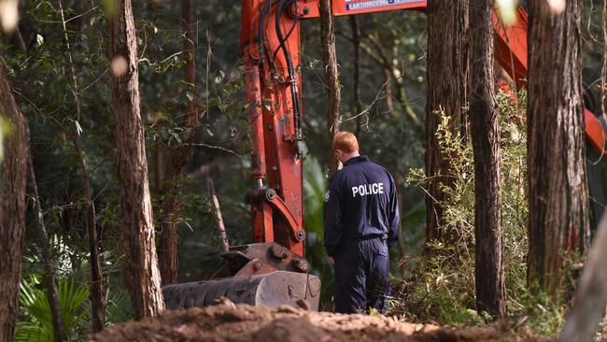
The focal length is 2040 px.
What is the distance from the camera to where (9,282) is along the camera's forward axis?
15336mm

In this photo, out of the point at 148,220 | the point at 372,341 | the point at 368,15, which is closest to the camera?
the point at 372,341

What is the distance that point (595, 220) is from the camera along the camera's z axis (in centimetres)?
2145

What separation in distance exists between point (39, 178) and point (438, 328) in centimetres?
2132

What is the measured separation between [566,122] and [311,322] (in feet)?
7.68

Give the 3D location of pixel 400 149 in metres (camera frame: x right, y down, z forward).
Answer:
(1.98, -0.45, 41.59)

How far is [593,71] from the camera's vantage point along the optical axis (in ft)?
94.9

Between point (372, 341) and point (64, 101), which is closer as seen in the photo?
point (372, 341)

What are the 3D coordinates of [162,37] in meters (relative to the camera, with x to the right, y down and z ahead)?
(-1.77, -1.66, 25.42)

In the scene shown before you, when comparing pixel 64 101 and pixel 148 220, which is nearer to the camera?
pixel 148 220

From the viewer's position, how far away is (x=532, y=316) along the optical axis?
13117 mm

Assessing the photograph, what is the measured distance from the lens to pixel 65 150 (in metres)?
31.5

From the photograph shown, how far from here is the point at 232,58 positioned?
4259 centimetres

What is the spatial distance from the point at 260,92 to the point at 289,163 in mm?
862

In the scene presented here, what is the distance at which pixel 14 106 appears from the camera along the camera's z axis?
15.4 meters

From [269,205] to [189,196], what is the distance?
2286 millimetres

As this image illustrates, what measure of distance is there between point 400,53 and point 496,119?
2884 centimetres

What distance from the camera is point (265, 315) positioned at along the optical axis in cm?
1331

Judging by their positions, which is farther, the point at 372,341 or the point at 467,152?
the point at 467,152

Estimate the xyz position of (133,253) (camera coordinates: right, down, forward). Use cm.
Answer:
(-140, 68, 1673)

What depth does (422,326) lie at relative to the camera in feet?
44.8

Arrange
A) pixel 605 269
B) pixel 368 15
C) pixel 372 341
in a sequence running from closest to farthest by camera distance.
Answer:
pixel 605 269 → pixel 372 341 → pixel 368 15

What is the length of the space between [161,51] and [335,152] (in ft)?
13.4
